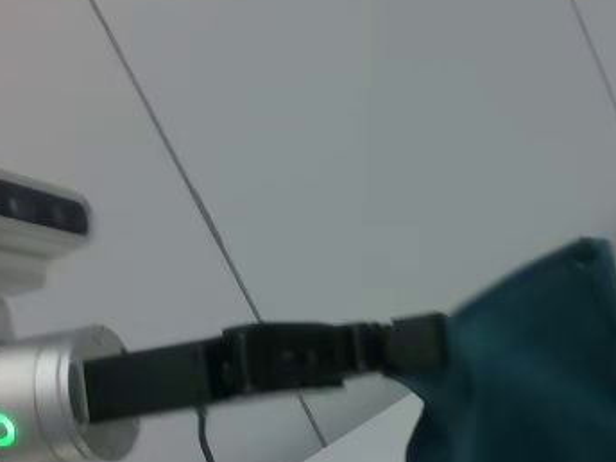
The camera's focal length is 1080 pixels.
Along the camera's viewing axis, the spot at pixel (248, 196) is 88 cm out.
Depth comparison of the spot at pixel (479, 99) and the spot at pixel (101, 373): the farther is the spot at pixel (479, 99).
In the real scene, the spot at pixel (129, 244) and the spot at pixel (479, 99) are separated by 33 cm, point to point.
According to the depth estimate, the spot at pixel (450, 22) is 94 cm from the camera.
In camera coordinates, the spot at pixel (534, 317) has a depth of 49 cm.
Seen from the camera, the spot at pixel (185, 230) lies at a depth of 86 cm.
